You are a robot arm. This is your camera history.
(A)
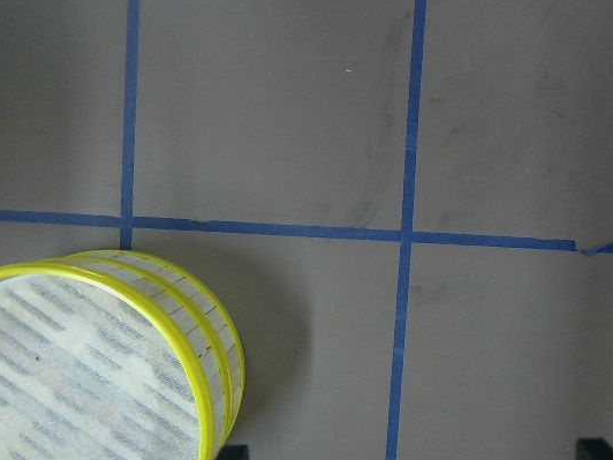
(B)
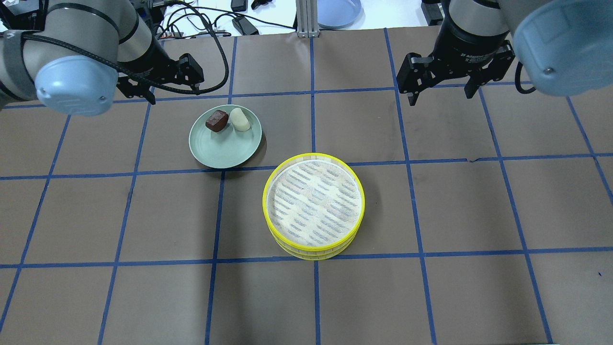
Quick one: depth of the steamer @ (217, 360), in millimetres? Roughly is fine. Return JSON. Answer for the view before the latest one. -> {"answer_mm": 398}
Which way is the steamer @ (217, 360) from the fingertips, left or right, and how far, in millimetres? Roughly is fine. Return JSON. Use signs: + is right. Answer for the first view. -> {"right_mm": -126}
